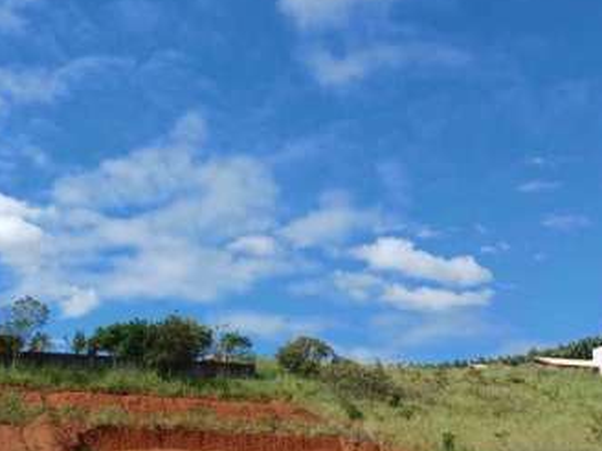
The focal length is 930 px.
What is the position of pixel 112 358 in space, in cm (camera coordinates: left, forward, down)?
(678, 3318, 482)

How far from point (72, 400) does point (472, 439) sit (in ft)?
37.4

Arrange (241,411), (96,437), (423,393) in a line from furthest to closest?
(423,393), (241,411), (96,437)

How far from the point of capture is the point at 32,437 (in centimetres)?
2165

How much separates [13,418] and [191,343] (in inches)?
421

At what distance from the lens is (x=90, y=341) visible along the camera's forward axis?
35.7 meters

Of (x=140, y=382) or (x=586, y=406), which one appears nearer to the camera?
(x=140, y=382)

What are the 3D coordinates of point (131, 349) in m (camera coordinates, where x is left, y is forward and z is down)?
(6.25, 33.96, 4.58)

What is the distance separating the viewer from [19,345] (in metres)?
34.4

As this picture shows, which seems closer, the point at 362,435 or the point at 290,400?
the point at 362,435

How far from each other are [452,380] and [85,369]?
56.3ft

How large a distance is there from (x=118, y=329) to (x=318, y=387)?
7.84m

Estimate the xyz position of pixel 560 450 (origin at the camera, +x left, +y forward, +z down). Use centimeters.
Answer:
(-646, 2402, 565)

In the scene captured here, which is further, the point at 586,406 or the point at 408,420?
the point at 586,406

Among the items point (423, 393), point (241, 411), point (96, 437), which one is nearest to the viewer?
point (96, 437)

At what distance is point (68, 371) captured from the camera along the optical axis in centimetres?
3120

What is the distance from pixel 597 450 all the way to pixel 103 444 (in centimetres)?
1258

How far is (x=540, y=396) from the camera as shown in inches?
1546

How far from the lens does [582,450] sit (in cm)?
2433

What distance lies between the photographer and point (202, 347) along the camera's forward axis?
34.6m

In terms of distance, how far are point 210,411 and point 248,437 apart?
3636 millimetres

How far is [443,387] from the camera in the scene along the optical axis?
38.6 metres

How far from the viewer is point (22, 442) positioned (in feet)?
69.5
